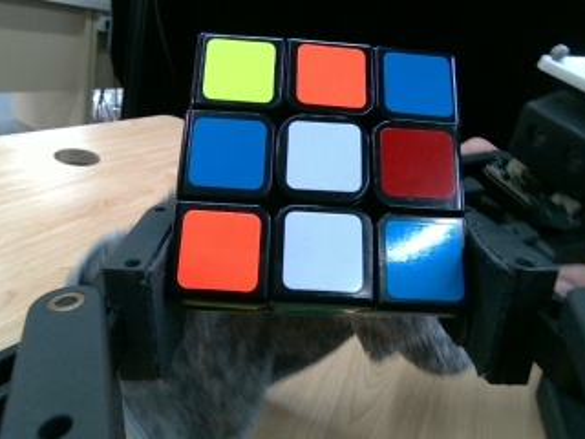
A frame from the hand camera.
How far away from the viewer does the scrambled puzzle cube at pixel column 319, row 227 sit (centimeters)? Depth: 8.4 centimeters.
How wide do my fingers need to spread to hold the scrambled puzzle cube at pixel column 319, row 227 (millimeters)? I'd estimate 61 millimeters.
